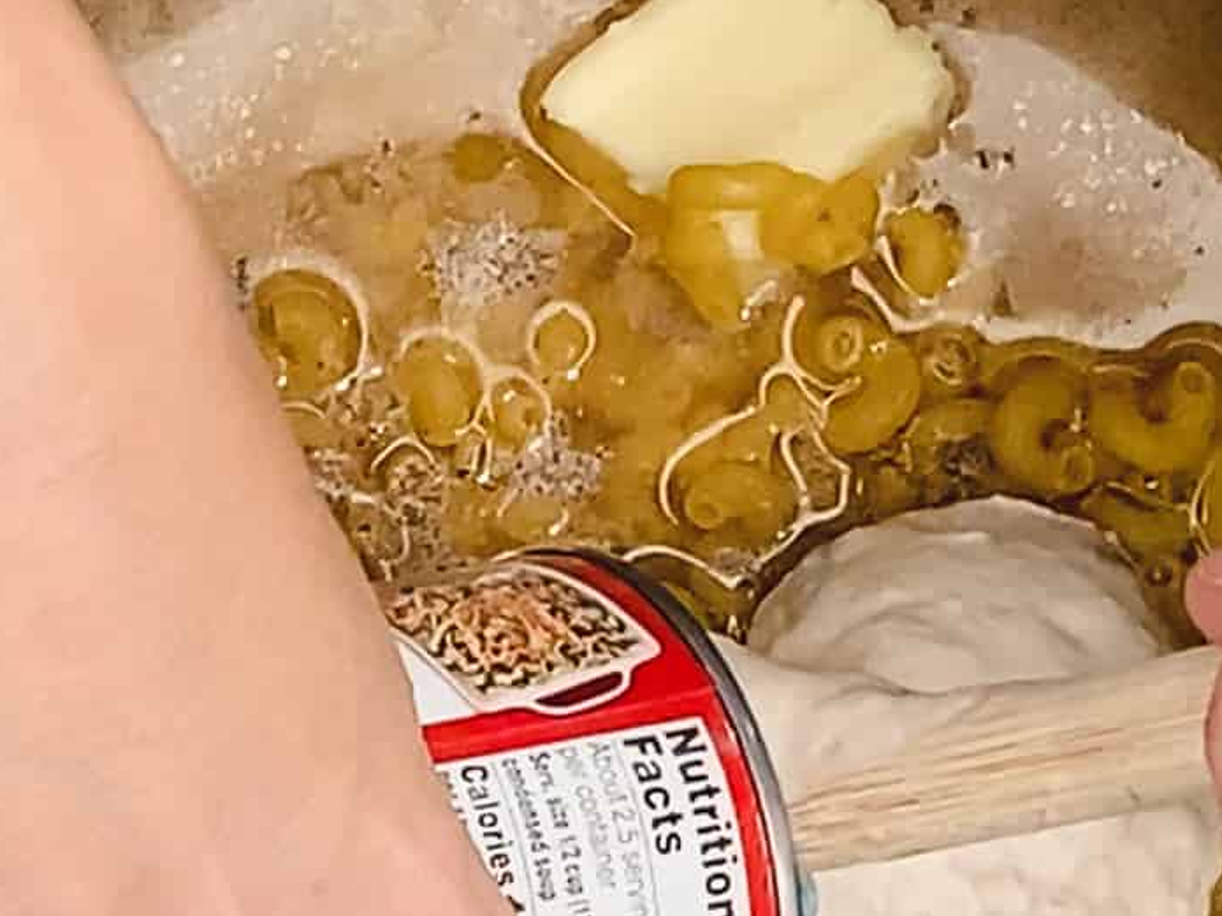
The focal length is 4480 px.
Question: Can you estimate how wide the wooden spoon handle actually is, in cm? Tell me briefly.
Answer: The wooden spoon handle: about 1.3 centimetres.

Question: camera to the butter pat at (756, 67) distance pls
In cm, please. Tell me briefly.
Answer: It's about 44.1 centimetres away.

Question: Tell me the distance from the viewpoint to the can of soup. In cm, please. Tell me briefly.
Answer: 37.6 centimetres from the camera.

